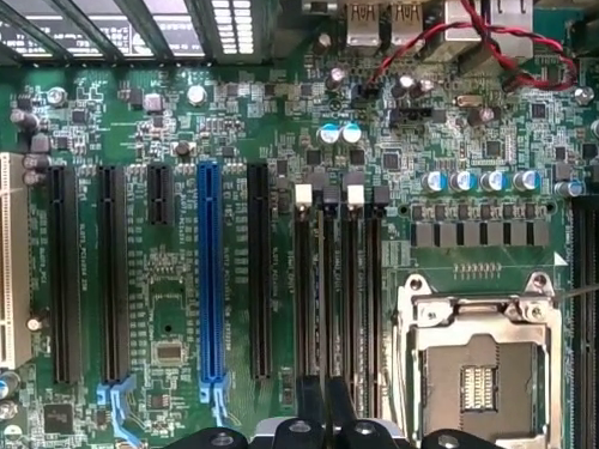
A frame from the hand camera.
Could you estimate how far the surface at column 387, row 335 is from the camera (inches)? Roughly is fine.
8 inches

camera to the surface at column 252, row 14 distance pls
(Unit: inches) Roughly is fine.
6 inches

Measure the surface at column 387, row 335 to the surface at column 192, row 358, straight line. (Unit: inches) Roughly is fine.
3 inches

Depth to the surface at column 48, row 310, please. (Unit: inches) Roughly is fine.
8 inches

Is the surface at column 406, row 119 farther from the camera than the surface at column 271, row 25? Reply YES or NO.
YES

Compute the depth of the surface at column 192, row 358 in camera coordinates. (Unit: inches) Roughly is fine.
8 inches

